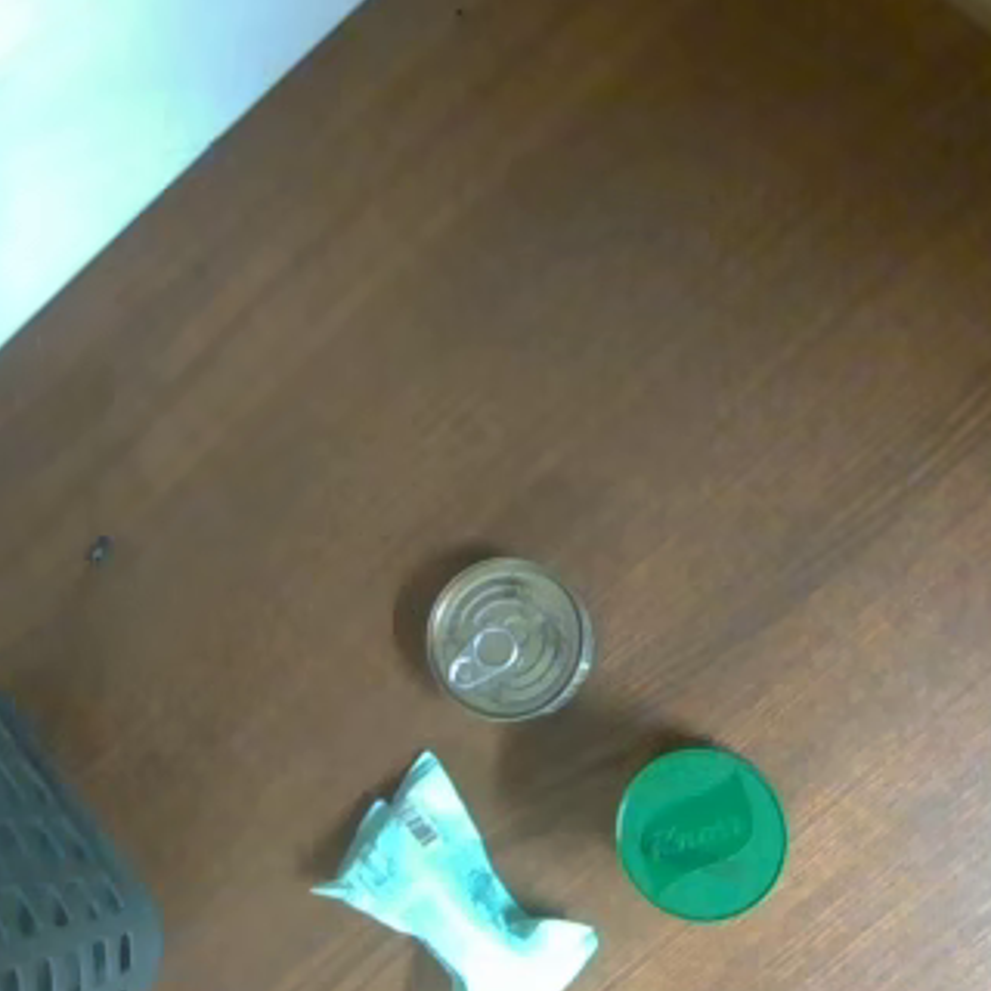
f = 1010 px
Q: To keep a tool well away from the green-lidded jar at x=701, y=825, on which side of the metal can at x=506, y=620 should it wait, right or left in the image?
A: left
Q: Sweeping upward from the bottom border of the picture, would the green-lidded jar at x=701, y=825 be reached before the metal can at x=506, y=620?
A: yes
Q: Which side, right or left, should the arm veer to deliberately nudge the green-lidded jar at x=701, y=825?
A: right
